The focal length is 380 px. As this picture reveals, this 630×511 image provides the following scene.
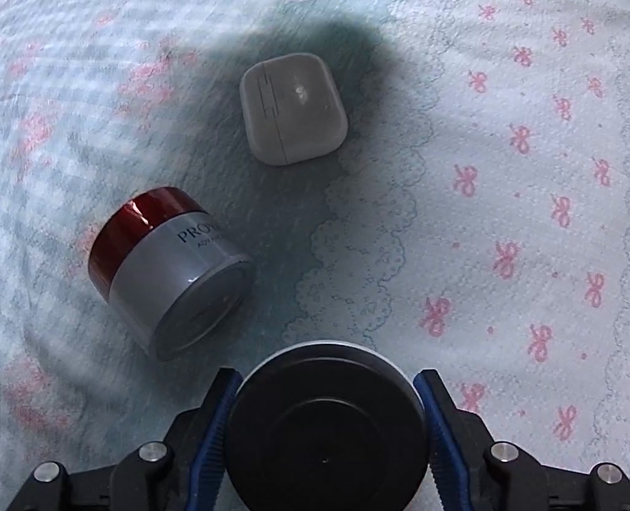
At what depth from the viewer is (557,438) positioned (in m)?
0.123

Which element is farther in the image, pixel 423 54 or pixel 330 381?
pixel 423 54

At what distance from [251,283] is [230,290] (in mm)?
14

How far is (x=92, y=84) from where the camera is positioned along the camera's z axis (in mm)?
188

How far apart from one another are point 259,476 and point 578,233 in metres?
0.162

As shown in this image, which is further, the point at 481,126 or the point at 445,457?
the point at 481,126

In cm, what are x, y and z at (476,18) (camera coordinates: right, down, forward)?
(9.2, -14.1, 17.5)

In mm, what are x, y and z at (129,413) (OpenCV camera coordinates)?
(-83, 68, 142)

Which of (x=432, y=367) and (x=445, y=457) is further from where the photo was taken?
(x=432, y=367)

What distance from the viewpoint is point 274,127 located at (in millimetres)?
151

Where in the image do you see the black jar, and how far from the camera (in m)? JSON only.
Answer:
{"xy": [328, 441], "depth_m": 0.078}

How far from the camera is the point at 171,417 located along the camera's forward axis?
0.141m

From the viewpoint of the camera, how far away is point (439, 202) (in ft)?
0.501

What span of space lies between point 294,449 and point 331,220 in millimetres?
98

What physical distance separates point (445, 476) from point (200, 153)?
16.2 cm

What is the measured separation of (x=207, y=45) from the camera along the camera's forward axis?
0.185 m

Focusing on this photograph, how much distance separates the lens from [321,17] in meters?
0.183

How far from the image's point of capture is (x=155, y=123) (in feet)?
0.576
